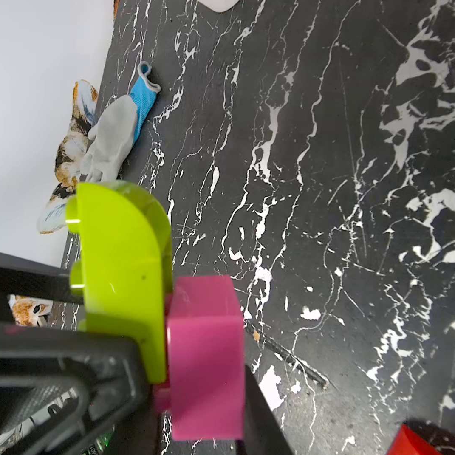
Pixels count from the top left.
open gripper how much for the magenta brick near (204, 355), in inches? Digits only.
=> 0.8
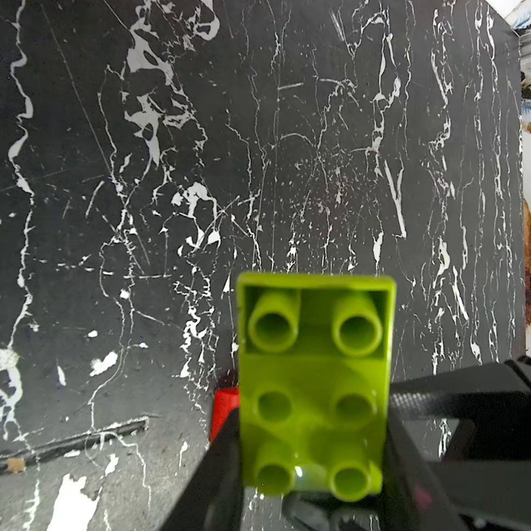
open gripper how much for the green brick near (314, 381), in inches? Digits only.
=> 1.3
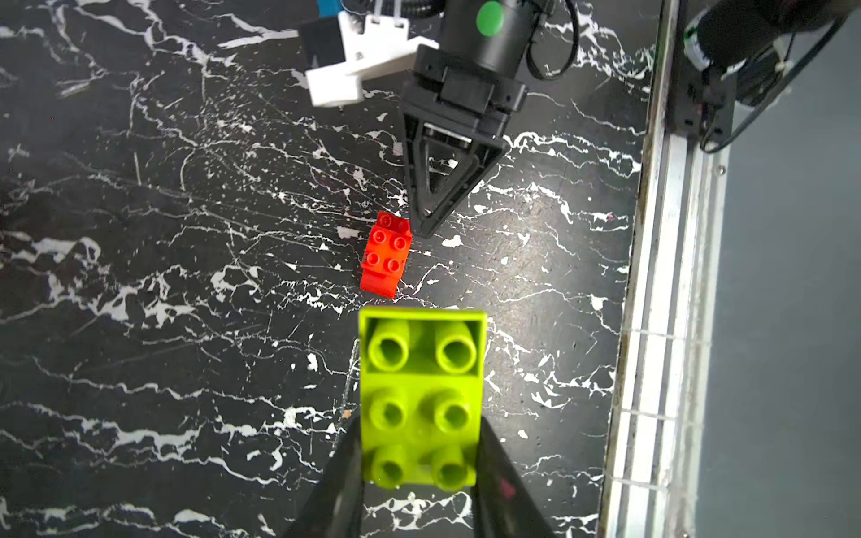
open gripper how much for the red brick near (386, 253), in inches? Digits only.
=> 1.3
